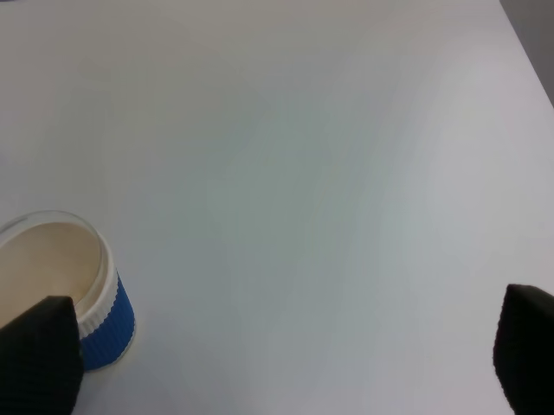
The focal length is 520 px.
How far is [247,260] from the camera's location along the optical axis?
15.35 inches

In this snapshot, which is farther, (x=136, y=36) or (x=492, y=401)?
(x=136, y=36)

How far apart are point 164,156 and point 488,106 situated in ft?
0.979

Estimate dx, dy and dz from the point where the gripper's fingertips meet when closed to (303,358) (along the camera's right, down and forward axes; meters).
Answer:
(0.014, 0.067, 0.224)

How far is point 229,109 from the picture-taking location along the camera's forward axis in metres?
0.491

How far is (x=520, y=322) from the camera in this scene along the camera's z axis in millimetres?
113

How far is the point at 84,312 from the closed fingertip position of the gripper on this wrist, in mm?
191

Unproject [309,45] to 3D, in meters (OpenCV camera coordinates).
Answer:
(0.036, -0.173, 0.547)

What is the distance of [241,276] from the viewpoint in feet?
1.254

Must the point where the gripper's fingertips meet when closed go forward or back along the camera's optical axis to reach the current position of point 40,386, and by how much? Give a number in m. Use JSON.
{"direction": "back", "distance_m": 0.021}

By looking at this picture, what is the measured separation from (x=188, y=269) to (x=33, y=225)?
0.122 metres

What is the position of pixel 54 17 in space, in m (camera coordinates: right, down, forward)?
(-0.247, -0.216, 0.588)

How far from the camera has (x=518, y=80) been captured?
0.504m

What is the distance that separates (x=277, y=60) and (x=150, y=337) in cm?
31.1

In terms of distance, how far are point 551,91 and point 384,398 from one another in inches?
25.99

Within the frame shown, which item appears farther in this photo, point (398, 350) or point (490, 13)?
point (490, 13)

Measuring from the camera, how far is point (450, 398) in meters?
0.326

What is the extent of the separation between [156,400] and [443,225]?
24.4cm

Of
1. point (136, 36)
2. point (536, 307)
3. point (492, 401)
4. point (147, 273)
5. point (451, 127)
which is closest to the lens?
point (536, 307)

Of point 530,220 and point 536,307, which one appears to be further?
point 530,220

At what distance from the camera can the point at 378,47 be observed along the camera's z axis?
0.542m

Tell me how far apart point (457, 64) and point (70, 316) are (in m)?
0.497

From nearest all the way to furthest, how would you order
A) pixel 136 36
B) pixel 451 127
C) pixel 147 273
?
1. pixel 147 273
2. pixel 451 127
3. pixel 136 36

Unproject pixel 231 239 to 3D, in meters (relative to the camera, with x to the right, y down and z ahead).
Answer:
(-0.034, 0.022, 0.402)

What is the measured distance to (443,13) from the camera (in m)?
0.574

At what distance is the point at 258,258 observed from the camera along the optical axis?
15.38 inches

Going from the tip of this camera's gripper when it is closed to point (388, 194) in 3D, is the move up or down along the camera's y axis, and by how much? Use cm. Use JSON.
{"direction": "up", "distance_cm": 4.4}
